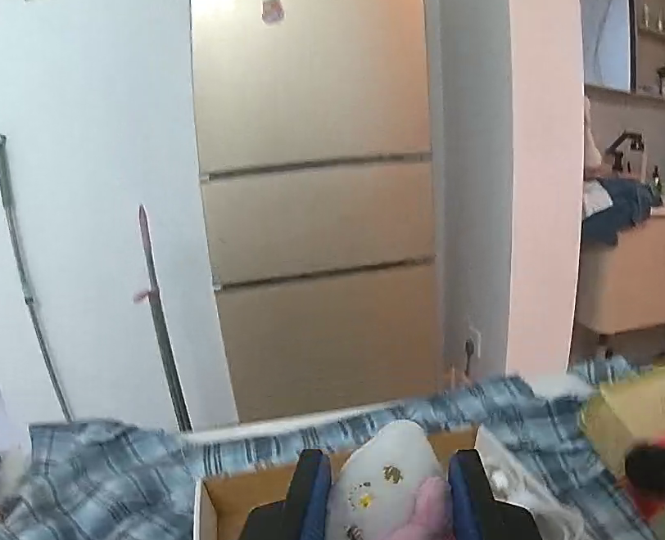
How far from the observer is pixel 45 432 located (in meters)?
0.42

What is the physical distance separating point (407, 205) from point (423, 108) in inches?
9.10

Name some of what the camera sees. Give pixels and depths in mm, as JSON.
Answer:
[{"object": "open cardboard box", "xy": [260, 486], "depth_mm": 367}]

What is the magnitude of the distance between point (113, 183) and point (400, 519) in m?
1.59

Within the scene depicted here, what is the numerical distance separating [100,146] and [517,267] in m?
1.31

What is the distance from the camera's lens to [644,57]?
5.523ft

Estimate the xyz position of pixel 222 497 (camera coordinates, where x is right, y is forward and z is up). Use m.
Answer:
(-0.090, 0.360, -0.175)

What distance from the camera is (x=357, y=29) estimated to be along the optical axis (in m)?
1.03

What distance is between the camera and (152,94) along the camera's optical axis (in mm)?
1441

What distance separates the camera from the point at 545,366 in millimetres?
1433

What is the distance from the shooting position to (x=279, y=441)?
47.2 cm

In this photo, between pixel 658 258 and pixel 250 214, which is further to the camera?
pixel 658 258

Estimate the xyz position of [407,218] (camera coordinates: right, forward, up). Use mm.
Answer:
(171, 1154, 120)

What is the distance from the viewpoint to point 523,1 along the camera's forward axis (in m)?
1.15

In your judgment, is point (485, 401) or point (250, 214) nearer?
point (485, 401)

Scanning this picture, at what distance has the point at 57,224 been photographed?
1473 mm

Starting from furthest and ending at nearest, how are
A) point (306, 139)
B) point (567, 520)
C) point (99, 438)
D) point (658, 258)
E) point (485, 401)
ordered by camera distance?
point (658, 258)
point (306, 139)
point (485, 401)
point (99, 438)
point (567, 520)

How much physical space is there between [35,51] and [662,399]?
1.79 m
